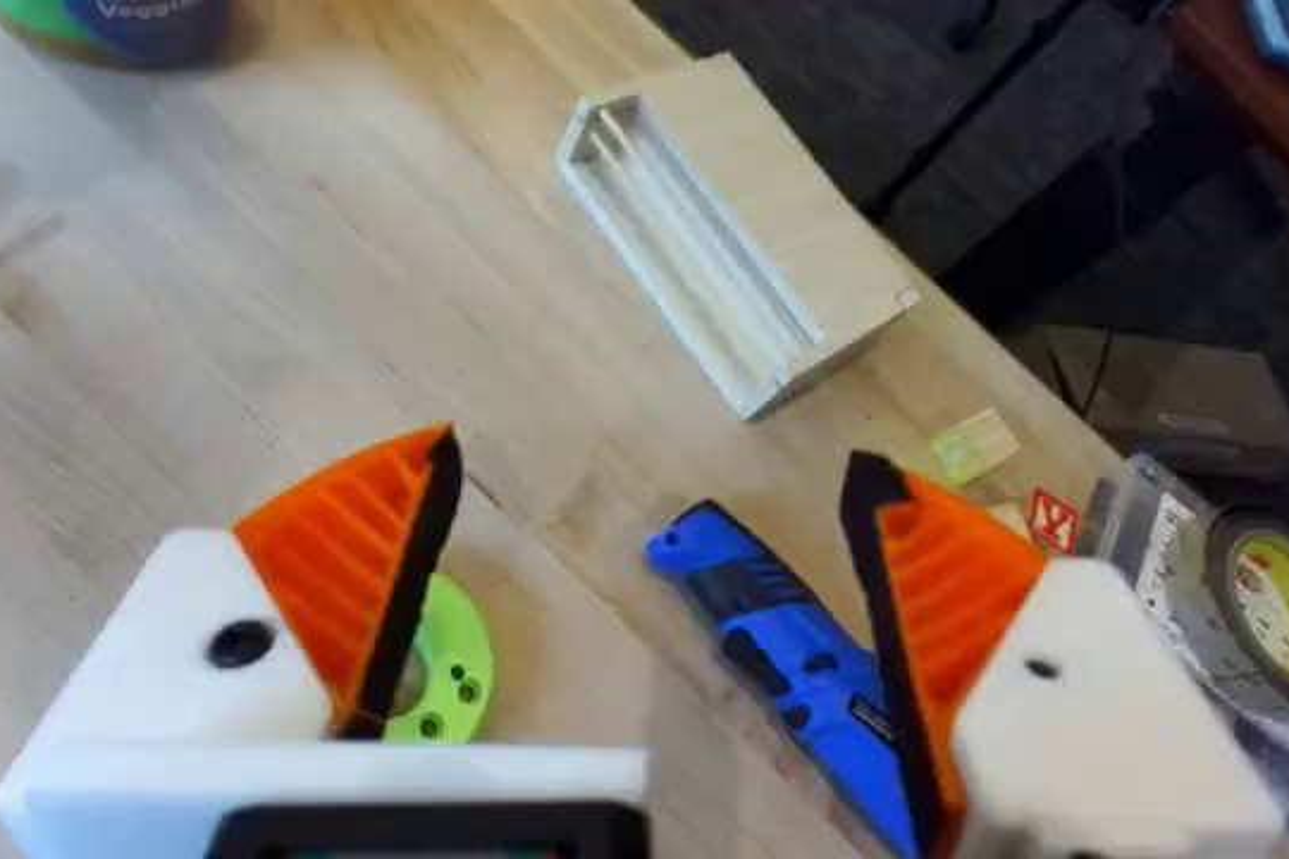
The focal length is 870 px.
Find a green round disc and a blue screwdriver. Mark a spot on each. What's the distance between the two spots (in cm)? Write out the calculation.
Green round disc: pixel (440, 683), depth ≈ 34.6 cm
Blue screwdriver: pixel (798, 664), depth ≈ 38.0 cm
Offset across the image ≈ 14.8 cm
Depth offset = 38.0 - 34.6 = 3.4 cm
Straight-line distance = √(offset across the image² + depth offset²) = √(14.8² + 3.4²) = 15.2 cm
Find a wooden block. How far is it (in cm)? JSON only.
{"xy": [731, 220], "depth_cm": 45.6}
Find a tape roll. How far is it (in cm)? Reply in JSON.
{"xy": [1273, 595], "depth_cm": 49.7}
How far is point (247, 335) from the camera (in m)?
0.393
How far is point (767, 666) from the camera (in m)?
0.381
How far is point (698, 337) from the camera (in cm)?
47.0
